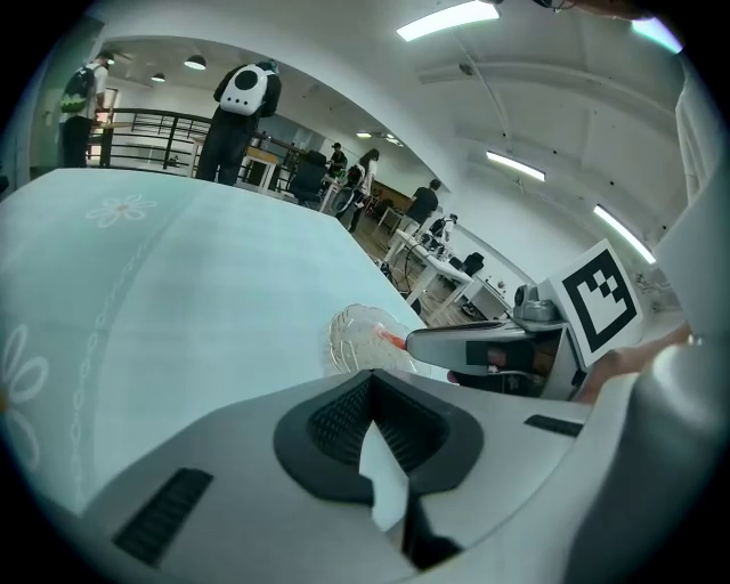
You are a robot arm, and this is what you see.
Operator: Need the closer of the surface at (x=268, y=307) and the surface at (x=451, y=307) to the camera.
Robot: The surface at (x=268, y=307)
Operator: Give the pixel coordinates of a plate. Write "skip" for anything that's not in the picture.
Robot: (x=356, y=339)
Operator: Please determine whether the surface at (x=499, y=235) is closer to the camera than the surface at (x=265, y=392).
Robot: No
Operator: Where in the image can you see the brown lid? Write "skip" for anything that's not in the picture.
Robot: skip
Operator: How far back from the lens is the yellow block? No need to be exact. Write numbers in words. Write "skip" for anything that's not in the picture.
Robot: skip
